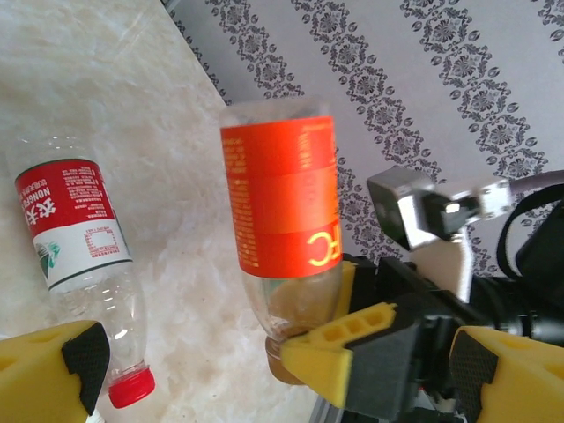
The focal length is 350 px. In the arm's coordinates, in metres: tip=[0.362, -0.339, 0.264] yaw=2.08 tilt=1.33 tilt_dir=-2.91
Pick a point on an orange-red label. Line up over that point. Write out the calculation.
Orange-red label: at (280, 167)
Spot straight below the gripper: below the picture
Gap right in the picture ≈ 0.006 m
Gap up in the picture ≈ 0.083 m
Picture right, in the arm's axes = (cos(yaw), sin(yaw)) = (cos(2.08), sin(2.08)) = (-0.487, 0.873)
Picture up, in the arm's axes = (-sin(yaw), cos(yaw)) = (-0.873, -0.487)
Move = gap right × picture right + gap up × picture up = 0.006 × (-0.487, 0.873) + 0.083 × (-0.873, -0.487) = (-0.075, -0.035) m
Target = tip + move = (0.362, -0.339) + (-0.075, -0.035) = (0.287, -0.374) m
Length of the move = √((-0.075)² + (-0.035)²) = 0.083 m
Lined up already (within 0.02 m)? 0.083 ≥ 0.02, so no
